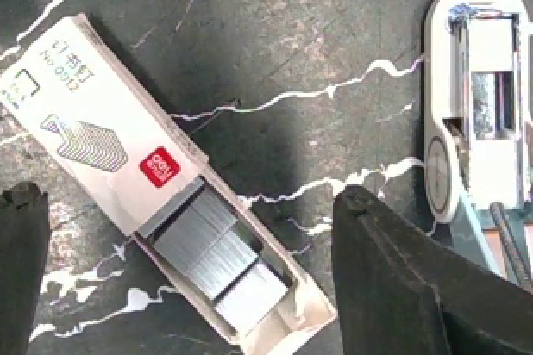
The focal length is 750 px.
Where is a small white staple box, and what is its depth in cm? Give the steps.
Location: (112, 138)
Endpoints: (31, 46), (296, 348)
Size in the image = √((296 − 31)² + (348 − 46)²) = 402 px
True size ≈ 11.0 cm
Distance = focal length × true size ÷ size in the image = 750 × 11.0 ÷ 402 = 20.5 cm
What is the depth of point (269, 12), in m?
0.213
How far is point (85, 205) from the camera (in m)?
0.216
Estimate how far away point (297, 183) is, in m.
0.216
